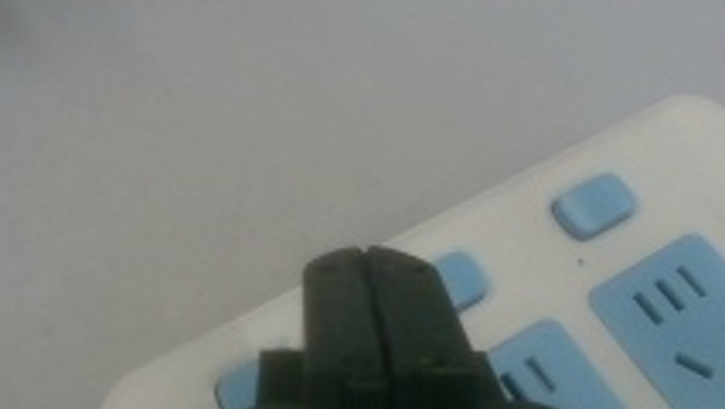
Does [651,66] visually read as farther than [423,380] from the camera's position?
Yes

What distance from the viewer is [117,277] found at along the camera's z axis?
175mm

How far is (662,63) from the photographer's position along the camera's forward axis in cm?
23.3

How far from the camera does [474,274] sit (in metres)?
0.155

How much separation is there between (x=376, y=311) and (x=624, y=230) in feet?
0.293

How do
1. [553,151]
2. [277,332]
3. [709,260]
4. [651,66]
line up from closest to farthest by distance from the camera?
1. [277,332]
2. [709,260]
3. [553,151]
4. [651,66]

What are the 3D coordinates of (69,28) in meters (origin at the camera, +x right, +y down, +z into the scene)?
(-0.085, -0.051, 0.212)

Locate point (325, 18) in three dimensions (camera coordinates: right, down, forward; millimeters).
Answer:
(-12, -55, 226)

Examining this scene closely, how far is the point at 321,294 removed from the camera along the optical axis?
0.104 m

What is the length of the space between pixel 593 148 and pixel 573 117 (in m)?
0.042

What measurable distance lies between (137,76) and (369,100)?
65 mm

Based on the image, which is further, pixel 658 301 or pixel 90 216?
pixel 90 216

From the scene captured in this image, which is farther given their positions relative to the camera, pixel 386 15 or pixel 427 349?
pixel 386 15

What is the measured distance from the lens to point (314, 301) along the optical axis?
10.0cm

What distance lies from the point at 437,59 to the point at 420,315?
14.1cm

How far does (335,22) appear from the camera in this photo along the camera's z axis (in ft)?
0.739

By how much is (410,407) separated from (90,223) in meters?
0.126

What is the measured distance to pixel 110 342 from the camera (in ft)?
0.547

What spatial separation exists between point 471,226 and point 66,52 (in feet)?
0.414

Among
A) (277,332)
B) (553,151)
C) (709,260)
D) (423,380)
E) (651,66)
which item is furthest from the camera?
(651,66)

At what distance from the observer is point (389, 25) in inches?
8.94

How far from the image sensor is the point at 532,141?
21.2 centimetres

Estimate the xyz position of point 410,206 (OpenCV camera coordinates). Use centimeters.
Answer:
(1.2, 0.1, 19.7)
